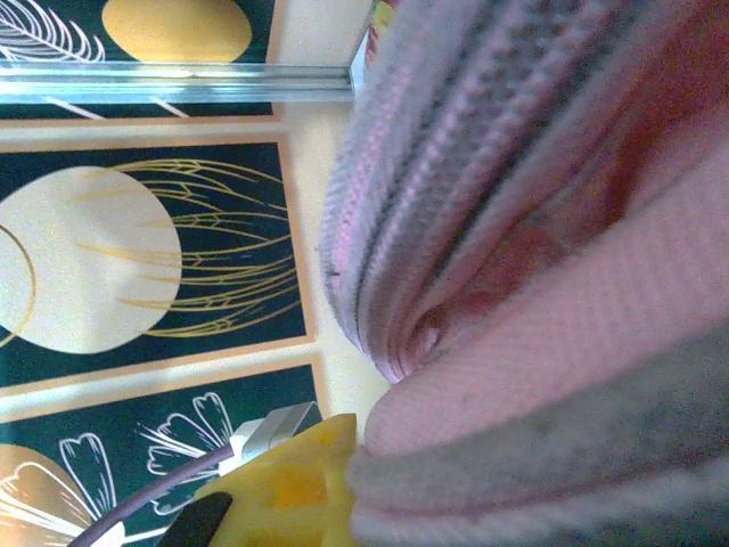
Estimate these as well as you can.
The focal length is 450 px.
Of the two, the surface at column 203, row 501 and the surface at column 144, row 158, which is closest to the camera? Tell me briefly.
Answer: It looks like the surface at column 203, row 501 is nearer.
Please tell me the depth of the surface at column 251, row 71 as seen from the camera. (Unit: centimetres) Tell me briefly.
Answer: 68.2cm or so.
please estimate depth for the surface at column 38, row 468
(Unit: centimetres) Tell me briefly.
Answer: 55.6cm, roughly.
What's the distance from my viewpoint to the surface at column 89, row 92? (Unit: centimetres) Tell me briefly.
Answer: Roughly 62.4cm from the viewpoint.
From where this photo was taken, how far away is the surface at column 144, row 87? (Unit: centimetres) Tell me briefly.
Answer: About 64.5cm from the camera.
